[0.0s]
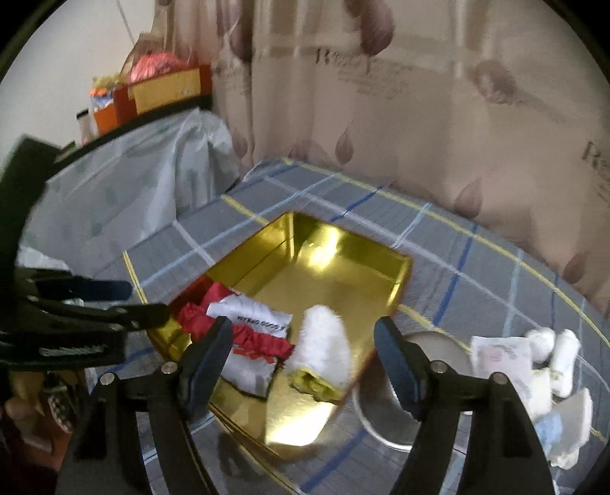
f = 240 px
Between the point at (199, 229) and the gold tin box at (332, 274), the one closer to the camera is the gold tin box at (332, 274).
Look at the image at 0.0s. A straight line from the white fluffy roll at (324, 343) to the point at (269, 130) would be 0.519 m long.
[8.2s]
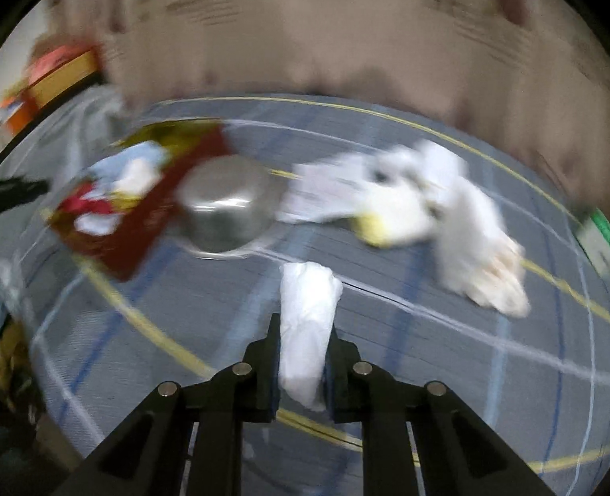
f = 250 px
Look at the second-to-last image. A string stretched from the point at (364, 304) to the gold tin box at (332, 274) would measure 0.057 m.
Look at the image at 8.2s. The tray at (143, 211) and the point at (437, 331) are 0.278 m apart.
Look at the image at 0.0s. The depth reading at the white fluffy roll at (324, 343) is 0.164 m.
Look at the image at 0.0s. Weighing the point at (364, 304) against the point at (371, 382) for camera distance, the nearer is the point at (371, 382).
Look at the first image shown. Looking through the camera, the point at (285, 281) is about 0.285 m away.
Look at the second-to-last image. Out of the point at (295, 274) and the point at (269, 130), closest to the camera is the point at (295, 274).
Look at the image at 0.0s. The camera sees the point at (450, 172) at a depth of 0.345 m.
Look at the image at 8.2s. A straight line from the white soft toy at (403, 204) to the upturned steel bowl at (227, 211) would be 0.160 m long.
